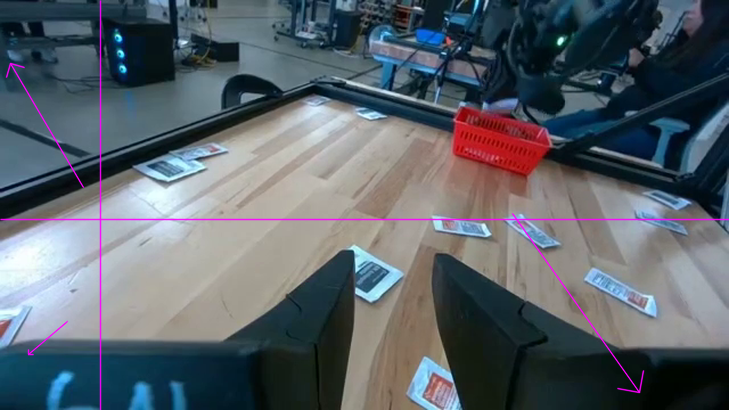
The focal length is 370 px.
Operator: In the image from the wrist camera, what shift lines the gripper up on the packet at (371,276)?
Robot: left: 0.007 m, down: 0.111 m
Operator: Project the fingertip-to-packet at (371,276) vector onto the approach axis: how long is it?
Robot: 0.188 m
